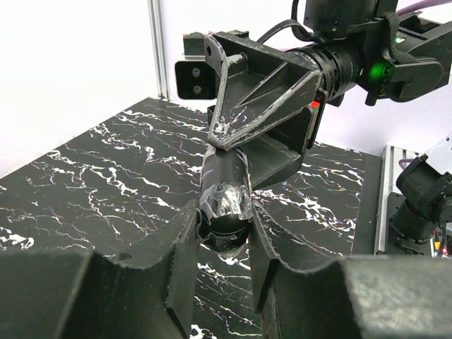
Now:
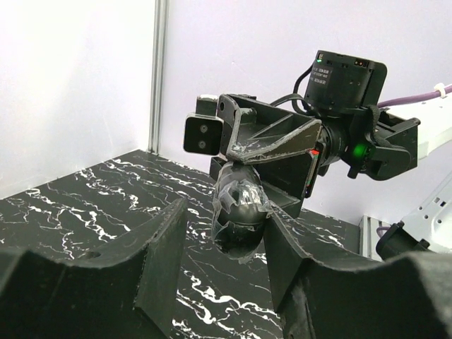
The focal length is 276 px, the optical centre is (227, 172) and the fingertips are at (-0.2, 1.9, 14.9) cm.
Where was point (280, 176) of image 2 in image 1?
[278, 129]
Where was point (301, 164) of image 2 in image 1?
[299, 119]
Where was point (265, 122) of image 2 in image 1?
[258, 71]
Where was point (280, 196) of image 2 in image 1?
[278, 155]
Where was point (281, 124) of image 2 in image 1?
[274, 78]
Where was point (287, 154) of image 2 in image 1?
[278, 121]
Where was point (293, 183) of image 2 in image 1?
[293, 138]
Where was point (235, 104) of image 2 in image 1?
[221, 52]
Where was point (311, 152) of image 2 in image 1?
[310, 106]
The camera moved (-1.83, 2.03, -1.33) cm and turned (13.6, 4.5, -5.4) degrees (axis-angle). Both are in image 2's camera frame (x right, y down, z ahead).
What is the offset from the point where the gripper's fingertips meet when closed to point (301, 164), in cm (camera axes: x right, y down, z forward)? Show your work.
Same point in image 1: (299, 119)
Lens distortion: small
Without the rotation = (299, 119) rotated by (-13.6, -4.5, 5.4) degrees = (277, 191)
Parallax in y = 191 - 164 = 27 px
Pixels from centre = 191 - 172 = 19 px
Depth = (focal length * move down - pixels from centre * move ahead) / parallax = (276 * 2.03 - 19 * (-1.33)) / 27 = (560.28 - (-25.27)) / 27 = 585.55 / 27 = 21.7 cm
Right of the camera = (x - centre x) * depth / focal length = (301 - 227) * 21.7 / 276 = 5.8 cm
Down from the camera = (y - centre y) * depth / focal length = (164 - 172) * 21.7 / 276 = -0.6 cm
Offset = (right, down, depth) - fingertips = (5.8, -0.6, 21.7) - (-0.2, 1.9, 14.9) = (6.0, -2.5, 6.8) cm
Would the fingertips close on that exact spot? no
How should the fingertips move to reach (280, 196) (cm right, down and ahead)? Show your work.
Same point in image 1: (278, 155)
Lens distortion: small
Without the rotation = (278, 155) rotated by (-13.6, -4.5, 5.4) degrees = (255, 225)
Parallax in y = 225 - 196 = 29 px
Pixels from centre = 225 - 172 = 53 px
Depth = (focal length * move down - pixels from centre * move ahead) / parallax = (276 * 2.03 - 53 * (-1.33)) / 29 = (560.28 - (-70.49)) / 29 = 630.77 / 29 = 21.8 cm
Right of the camera = (x - centre x) * depth / focal length = (280 - 227) * 21.8 / 276 = 4.2 cm
Down from the camera = (y - centre y) * depth / focal length = (196 - 172) * 21.8 / 276 = 1.9 cm
Offset = (right, down, depth) - fingertips = (4.2, 1.9, 21.8) - (-0.2, 1.9, 14.9) = (4.4, 0.0, 6.9) cm
Would the fingertips close on that exact spot? no
